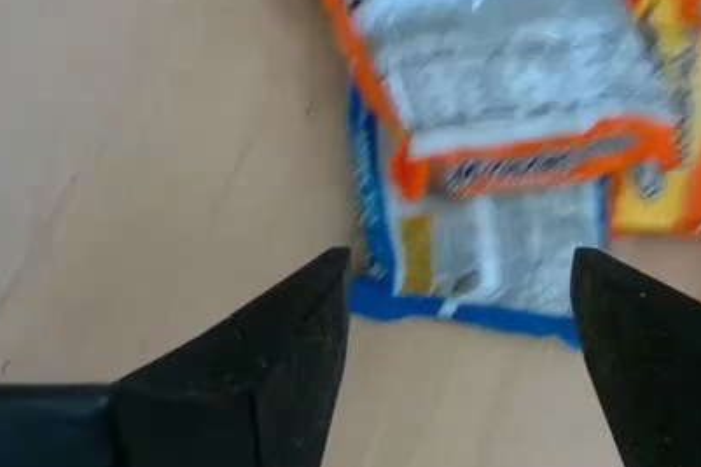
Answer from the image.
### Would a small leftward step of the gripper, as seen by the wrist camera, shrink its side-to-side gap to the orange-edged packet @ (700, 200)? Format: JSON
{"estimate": "no"}

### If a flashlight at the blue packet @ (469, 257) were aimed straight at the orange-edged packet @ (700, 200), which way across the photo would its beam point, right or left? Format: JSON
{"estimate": "right"}

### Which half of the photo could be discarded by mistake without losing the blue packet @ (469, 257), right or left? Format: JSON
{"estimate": "left"}

